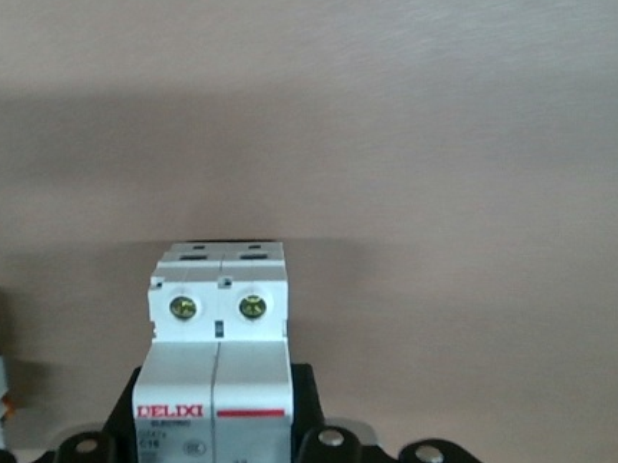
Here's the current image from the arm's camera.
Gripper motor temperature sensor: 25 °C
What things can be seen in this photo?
A white circuit breaker, black gripper parts with round metal fasteners, a beige surface, and part of a white and orange object at the left edge.
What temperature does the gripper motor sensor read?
25 °C
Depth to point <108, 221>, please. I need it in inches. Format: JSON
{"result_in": 7.2}
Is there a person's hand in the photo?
No, there is no hand in view.
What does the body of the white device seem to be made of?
Hard plastic
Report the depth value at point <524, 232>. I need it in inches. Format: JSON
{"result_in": 7.6}
